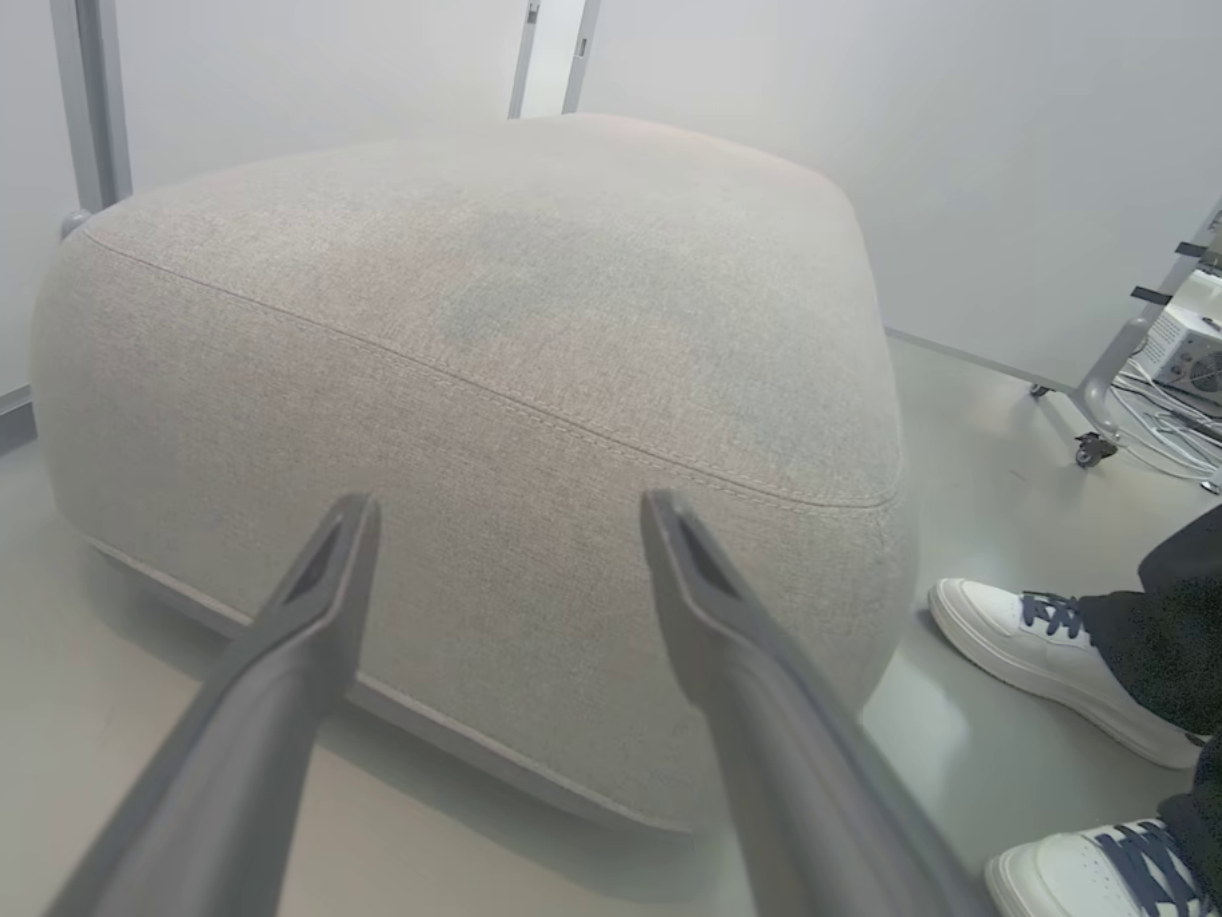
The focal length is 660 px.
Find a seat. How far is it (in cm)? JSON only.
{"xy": [494, 289], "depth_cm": 35.8}
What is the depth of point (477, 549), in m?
0.326
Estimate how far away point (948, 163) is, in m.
1.177
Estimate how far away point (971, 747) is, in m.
0.605
